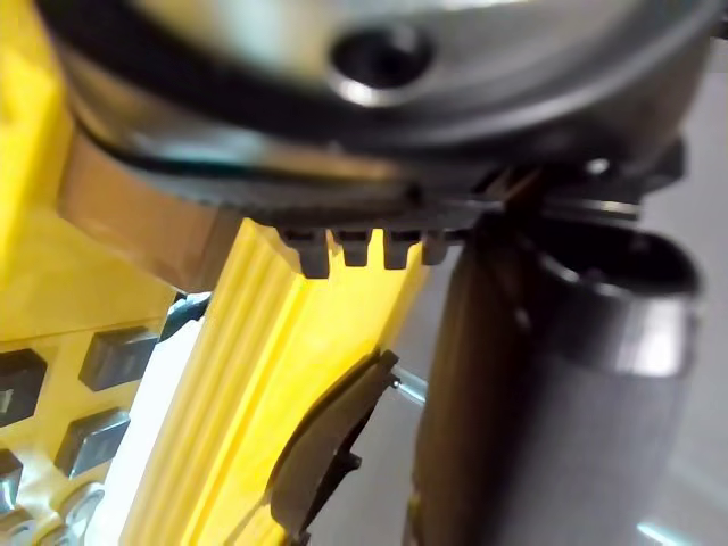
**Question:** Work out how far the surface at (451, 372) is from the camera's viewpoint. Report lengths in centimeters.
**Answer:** 5.9

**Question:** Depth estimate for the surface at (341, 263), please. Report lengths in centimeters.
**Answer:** 21.1

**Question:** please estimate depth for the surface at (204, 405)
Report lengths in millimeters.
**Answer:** 176

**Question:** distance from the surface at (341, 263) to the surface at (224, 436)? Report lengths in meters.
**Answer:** 0.115

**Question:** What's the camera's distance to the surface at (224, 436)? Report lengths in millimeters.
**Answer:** 181

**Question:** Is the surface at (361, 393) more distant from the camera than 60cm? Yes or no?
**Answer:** no

